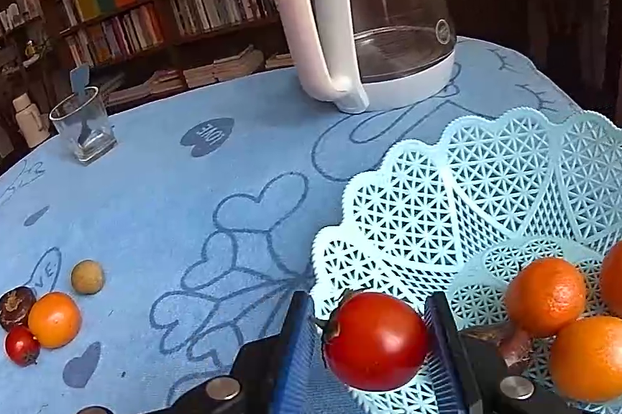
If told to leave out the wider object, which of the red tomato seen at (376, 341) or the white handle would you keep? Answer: the red tomato
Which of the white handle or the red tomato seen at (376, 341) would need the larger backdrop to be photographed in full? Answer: the white handle
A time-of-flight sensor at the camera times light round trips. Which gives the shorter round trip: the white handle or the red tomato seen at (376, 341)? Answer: the red tomato
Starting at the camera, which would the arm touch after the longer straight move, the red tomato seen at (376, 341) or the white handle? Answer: the white handle
